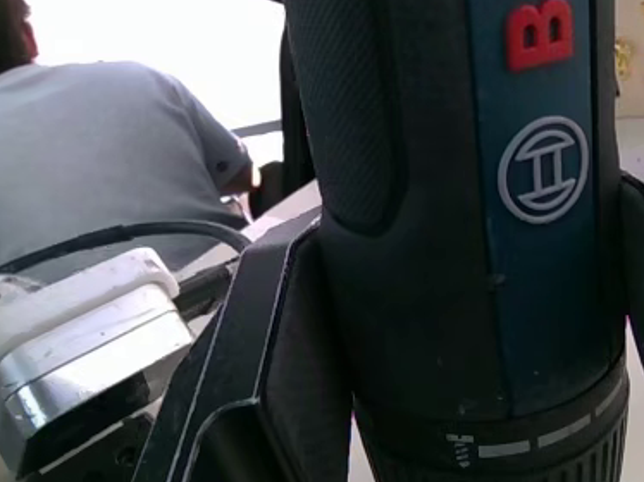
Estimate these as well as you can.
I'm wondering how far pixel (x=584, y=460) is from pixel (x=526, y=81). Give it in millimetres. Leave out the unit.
52
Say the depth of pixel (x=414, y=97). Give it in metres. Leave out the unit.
0.06
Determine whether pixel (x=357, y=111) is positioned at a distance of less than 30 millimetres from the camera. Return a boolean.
False
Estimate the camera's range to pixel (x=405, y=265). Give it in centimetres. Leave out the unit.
7
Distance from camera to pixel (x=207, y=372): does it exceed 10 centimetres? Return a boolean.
False
